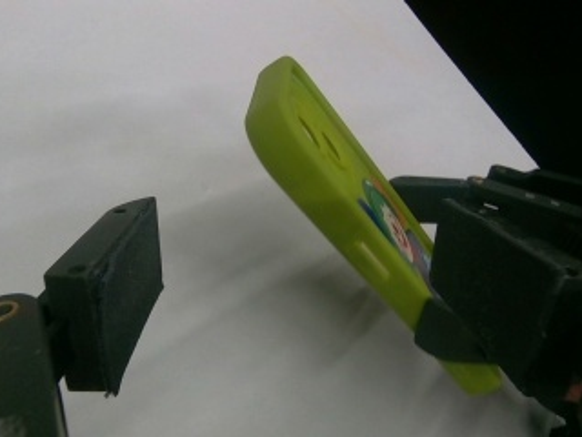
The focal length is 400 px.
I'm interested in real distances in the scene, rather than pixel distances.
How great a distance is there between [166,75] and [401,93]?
23.0 cm

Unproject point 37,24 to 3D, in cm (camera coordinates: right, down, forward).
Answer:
(-13.7, -10.5, 20.0)

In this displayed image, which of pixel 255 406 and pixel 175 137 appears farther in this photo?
pixel 175 137

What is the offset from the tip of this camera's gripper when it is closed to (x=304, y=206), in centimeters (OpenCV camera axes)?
(0.4, -0.5, 0.4)

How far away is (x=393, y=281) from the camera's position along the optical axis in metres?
0.130

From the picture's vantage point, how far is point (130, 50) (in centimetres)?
22.7

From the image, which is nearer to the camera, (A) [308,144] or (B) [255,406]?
(A) [308,144]

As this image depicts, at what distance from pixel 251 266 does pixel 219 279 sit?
0.068 feet

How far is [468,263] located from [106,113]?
7.32 inches

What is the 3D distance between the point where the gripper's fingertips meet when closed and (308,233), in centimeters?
12.8

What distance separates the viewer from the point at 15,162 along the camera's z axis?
0.163 metres

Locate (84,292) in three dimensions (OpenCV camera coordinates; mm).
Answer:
(-32, 11, 59)

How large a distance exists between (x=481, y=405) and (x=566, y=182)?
14.4cm

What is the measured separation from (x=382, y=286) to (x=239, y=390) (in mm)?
88

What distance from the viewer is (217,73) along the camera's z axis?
25.8 centimetres

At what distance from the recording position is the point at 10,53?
18.4cm

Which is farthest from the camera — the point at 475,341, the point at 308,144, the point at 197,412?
the point at 197,412

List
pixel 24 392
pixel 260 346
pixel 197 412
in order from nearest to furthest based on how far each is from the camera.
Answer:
pixel 24 392 < pixel 197 412 < pixel 260 346

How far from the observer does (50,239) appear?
0.518ft

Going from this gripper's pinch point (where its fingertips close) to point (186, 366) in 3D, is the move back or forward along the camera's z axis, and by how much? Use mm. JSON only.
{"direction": "forward", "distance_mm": 54}

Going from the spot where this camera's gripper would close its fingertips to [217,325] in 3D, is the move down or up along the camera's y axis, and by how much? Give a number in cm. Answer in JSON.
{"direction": "down", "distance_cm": 4.8}

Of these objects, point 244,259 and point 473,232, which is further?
point 244,259

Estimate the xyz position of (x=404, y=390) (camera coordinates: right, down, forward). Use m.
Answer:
(0.063, 0.096, 0.226)

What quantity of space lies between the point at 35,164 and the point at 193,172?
0.251 ft

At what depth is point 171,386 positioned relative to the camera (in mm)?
160

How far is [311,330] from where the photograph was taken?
8.25 inches

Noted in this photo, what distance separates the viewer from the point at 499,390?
26.9cm
